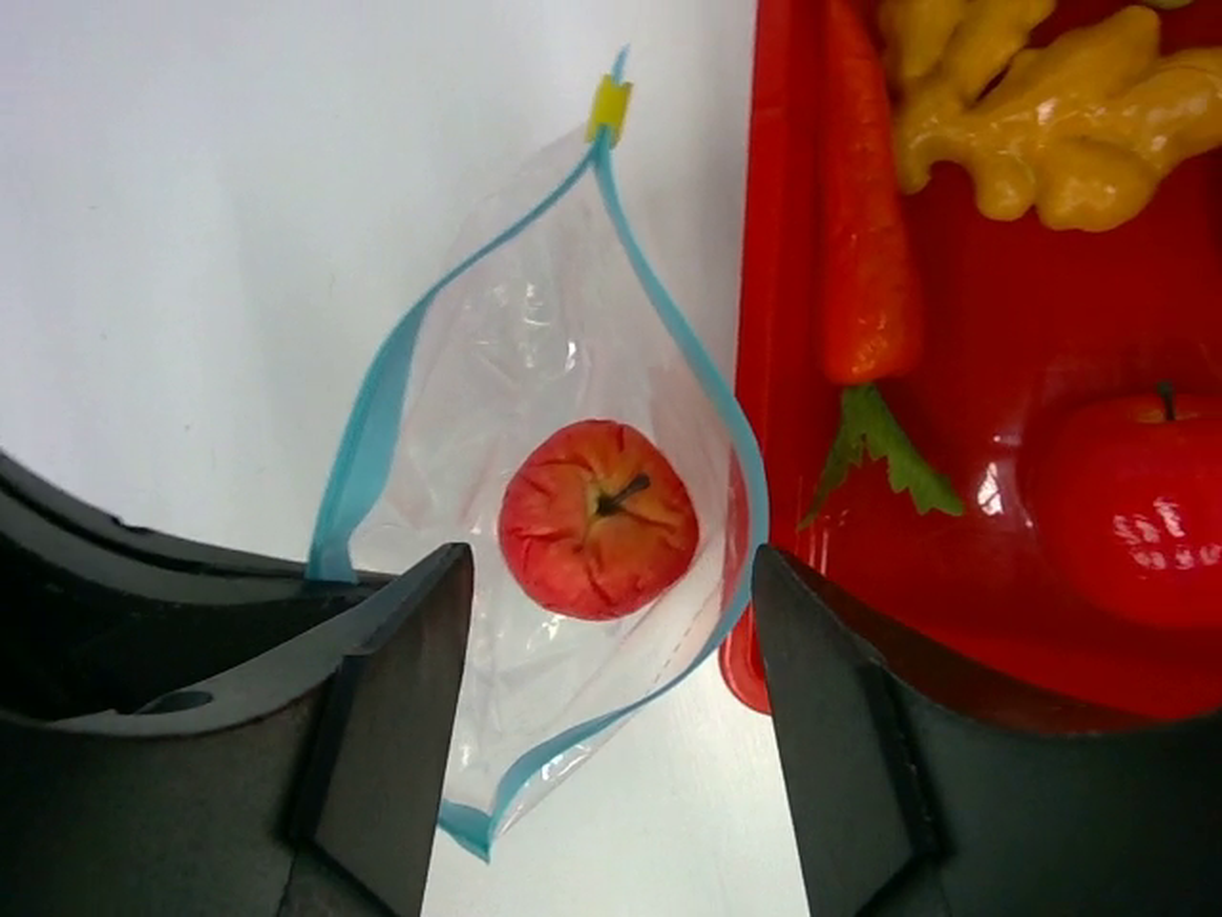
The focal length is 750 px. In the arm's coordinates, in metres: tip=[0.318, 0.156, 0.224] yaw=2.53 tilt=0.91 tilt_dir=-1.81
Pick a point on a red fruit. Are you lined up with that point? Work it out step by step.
Red fruit: at (600, 530)
Where the gripper would land if lowered vertically: (784, 501)
Gap right in the image: about -0.031 m
Gap up in the image: about -0.001 m
Image right, in the arm's axes = (cos(yaw), sin(yaw)) = (cos(2.53), sin(2.53)) = (-0.819, 0.574)
Image up, in the arm's axes = (-sin(yaw), cos(yaw)) = (-0.574, -0.819)
Move = gap right * image right + gap up * image up = -0.031 * (-0.819, 0.574) + (-0.001) * (-0.574, -0.819) = (0.026, -0.017) m
Target = tip + move = (0.318, 0.156) + (0.026, -0.017) = (0.344, 0.139) m
Distance to move = sqrt(0.026^2 + (-0.017)^2) = 0.031 m
Lined up (within 0.02 m)? 0.031 >= 0.02, so no
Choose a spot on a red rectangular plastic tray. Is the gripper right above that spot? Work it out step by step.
Red rectangular plastic tray: at (1051, 319)
Where the gripper would land if lowered vertically: (784, 501)
Gap right in the image: about 0.093 m
Gap up in the image: about 0.069 m
Image right, in the arm's axes = (cos(yaw), sin(yaw)) = (cos(2.53), sin(2.53)) = (-0.819, 0.574)
Image up, in the arm's axes = (-sin(yaw), cos(yaw)) = (-0.574, -0.819)
Move = gap right * image right + gap up * image up = 0.093 * (-0.819, 0.574) + 0.069 * (-0.574, -0.819) = (-0.116, -0.003) m
Target = tip + move = (0.318, 0.156) + (-0.116, -0.003) = (0.202, 0.153) m
Distance to move = sqrt((-0.116)^2 + (-0.003)^2) = 0.116 m
Lined up (within 0.02 m)? 0.116 >= 0.02, so no
